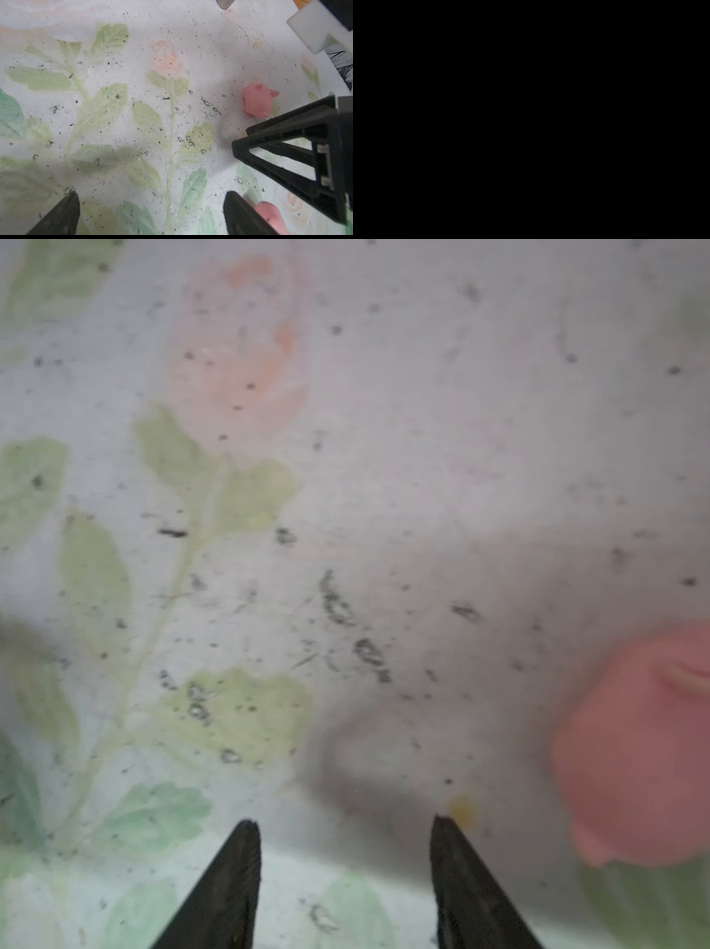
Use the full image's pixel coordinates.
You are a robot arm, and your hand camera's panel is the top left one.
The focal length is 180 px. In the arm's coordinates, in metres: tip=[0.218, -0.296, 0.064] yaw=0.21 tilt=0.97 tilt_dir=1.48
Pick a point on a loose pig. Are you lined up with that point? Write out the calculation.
Loose pig: pixel (259, 99)
Going straight down, the gripper lands at: (125, 200)
Error right in the picture ~ 0.164 m
Error up in the picture ~ 0.104 m
Picture right, in the arm's axes = (cos(yaw), sin(yaw)) = (cos(0.21), sin(0.21)) = (0.978, 0.208)
Picture up, in the arm's axes = (-sin(yaw), cos(yaw)) = (-0.208, 0.978)
Move = error right * picture right + error up * picture up = 0.164 * (0.978, 0.208) + 0.104 * (-0.208, 0.978) = (0.139, 0.136) m
Goal = tip + move = (0.218, -0.296) + (0.139, 0.136) = (0.357, -0.160) m
Distance to move = sqrt(0.139**2 + 0.136**2) = 0.194 m
Lined up (within 0.02 m)? 0.194 >= 0.02, so no
